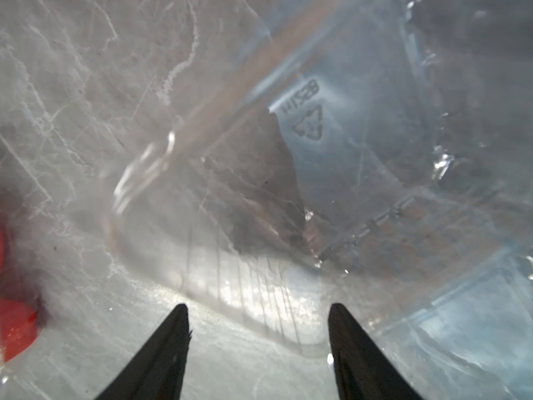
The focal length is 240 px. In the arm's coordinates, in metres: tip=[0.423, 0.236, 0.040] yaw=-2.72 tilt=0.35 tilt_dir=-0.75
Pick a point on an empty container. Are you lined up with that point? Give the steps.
Empty container: at (250, 290)
Going straight down, the gripper lands at: (268, 282)
Gap right in the image ≈ -0.010 m
Gap up in the image ≈ -0.005 m
Image right, in the arm's axes = (cos(yaw), sin(yaw)) = (cos(-2.72), sin(-2.72)) = (-0.912, -0.409)
Image up, in the arm's axes = (-sin(yaw), cos(yaw)) = (0.409, -0.912)
Move = gap right · image right + gap up · image up = -0.010 · (-0.912, -0.409) + (-0.005) · (0.409, -0.912) = (0.007, 0.009) m
Target = tip + move = (0.423, 0.236) + (0.007, 0.009) = (0.430, 0.245) m
Distance to move = √(0.007² + 0.009²) = 0.011 m
Lined up (within 0.02 m)? 0.011 < 0.02, so yes
